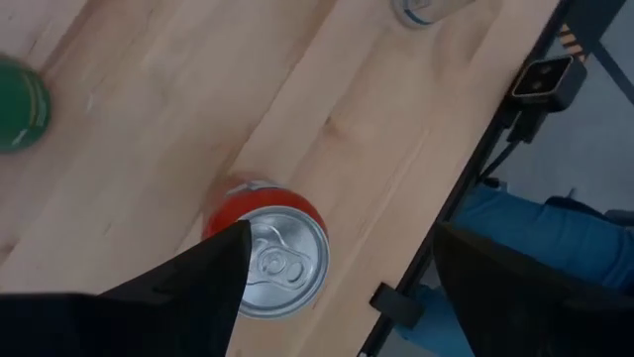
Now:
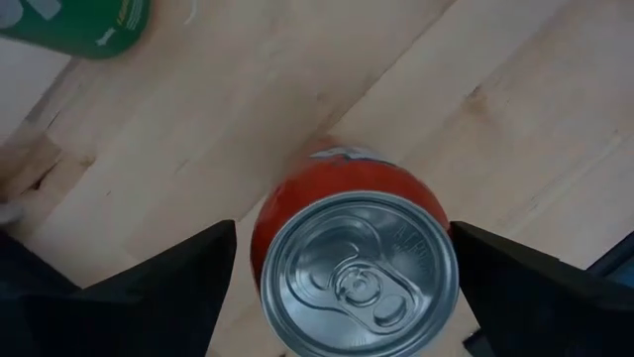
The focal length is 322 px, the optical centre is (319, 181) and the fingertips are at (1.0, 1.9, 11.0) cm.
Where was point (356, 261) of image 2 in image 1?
[268, 249]
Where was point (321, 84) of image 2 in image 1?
[215, 136]
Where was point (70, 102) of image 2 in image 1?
out of view
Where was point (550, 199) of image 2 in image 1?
[399, 183]
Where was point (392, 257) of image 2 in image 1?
[288, 241]
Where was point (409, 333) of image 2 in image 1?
[310, 283]
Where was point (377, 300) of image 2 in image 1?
[286, 269]
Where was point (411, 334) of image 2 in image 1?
[312, 284]
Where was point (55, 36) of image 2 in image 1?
out of view
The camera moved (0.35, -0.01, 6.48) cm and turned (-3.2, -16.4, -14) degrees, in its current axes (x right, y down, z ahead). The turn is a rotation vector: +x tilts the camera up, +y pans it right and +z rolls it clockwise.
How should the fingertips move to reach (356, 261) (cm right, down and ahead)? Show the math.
Match in image 1: (268, 249)
Lens distortion: small
With the camera's turn undone = (268, 249) rotated by (3.2, 16.4, 14) degrees = (347, 227)
Parallax in y = 227 - 261 = -34 px
Pixels from centre = 227 - 181 = 46 px
Depth = (focal length · move down - pixels from centre · move ahead) / parallax = (322 · (-0.01) - 46 · 6.48) / (-34) = (-3.22 - 298.08) / (-34) = -301.3 / (-34) = 8.9 cm
Right of the camera = (x - centre x) · depth / focal length = (356 - 319) · 8.9 / 322 = 1.0 cm
Down from the camera = (y - centre y) · depth / focal length = (261 - 181) · 8.9 / 322 = 2.2 cm
From the fingertips = (right, down, depth) - fingertips = (1.0, 2.2, 8.9) - (1.0, 1.9, 11.0) = (0.0, 0.3, -2.1) cm
If I closed now, would that point be between the fingertips? yes
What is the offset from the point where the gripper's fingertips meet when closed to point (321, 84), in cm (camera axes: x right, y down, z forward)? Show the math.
Match in image 1: (215, 136)
Lens distortion: small
With the camera's turn undone = (215, 136) rotated by (3.2, 16.4, 14) degrees = (325, 108)
Parallax in y = 108 - 84 = 24 px
Pixels from centre = 108 - 181 = -73 px
Depth = (focal length · move down - pixels from centre · move ahead) / parallax = (322 · (-0.01) - (-73) · 6.48) / 24 = (-3.22 - (-473.04)) / 24 = 469.82 / 24 = 19.6 cm
Right of the camera = (x - centre x) · depth / focal length = (321 - 319) · 19.6 / 322 = 0.1 cm
Down from the camera = (y - centre y) · depth / focal length = (84 - 181) · 19.6 / 322 = -5.9 cm
From the fingertips = (right, down, depth) - fingertips = (0.1, -5.9, 19.6) - (1.0, 1.9, 11.0) = (-0.9, -7.8, 8.6) cm
If I closed now, would that point be between the fingertips? no
